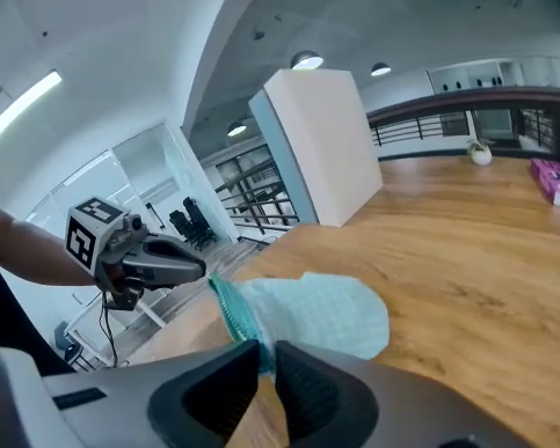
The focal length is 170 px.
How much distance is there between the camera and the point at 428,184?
37.6cm

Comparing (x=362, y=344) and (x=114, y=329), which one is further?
(x=114, y=329)

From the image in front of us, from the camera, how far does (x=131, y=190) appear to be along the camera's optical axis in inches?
95.61

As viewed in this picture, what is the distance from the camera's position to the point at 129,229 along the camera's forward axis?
0.196m

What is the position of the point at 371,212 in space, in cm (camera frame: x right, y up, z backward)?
(20.1, 3.0, -36.8)

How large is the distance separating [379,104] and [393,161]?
5.328 m

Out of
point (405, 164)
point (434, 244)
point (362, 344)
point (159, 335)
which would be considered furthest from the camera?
point (405, 164)

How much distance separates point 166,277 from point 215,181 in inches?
221.83

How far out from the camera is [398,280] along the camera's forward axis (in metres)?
0.190

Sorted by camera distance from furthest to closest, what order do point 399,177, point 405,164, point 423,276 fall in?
point 405,164 > point 399,177 > point 423,276

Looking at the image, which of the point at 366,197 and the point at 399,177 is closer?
the point at 366,197

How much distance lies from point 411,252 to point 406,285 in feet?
0.209

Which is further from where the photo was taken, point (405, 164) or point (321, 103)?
point (405, 164)

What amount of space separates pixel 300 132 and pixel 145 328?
2947 mm

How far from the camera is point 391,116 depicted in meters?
0.663

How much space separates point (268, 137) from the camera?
1.242 feet

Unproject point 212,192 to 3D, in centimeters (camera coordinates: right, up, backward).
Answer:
(-103.0, 50.3, -262.1)

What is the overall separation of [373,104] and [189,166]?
203.57 inches

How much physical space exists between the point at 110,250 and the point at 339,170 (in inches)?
15.82

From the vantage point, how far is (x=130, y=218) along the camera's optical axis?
199 millimetres

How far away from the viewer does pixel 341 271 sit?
24.8 cm

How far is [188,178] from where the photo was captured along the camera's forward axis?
2.818 metres

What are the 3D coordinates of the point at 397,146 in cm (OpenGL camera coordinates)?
(354.8, 246.9, -476.7)
